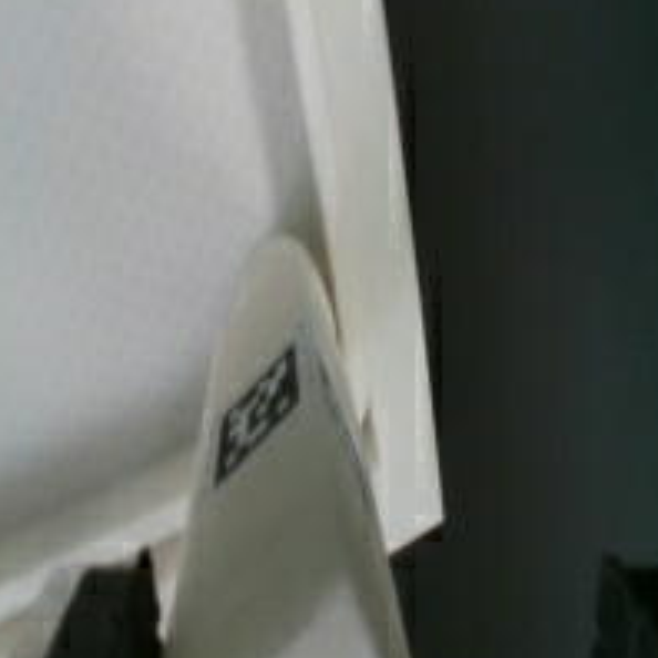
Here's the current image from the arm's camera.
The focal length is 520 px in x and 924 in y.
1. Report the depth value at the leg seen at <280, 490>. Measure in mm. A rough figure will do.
about 87 mm
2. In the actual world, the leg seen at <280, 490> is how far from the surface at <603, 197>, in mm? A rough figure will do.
about 178 mm
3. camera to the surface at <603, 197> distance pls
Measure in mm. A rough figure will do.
about 211 mm
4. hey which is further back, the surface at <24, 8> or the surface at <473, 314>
the surface at <473, 314>
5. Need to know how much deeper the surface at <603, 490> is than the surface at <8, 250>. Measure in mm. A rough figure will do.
about 52 mm
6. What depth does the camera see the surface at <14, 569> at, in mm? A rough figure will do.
about 191 mm
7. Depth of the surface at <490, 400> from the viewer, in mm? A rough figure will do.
about 219 mm
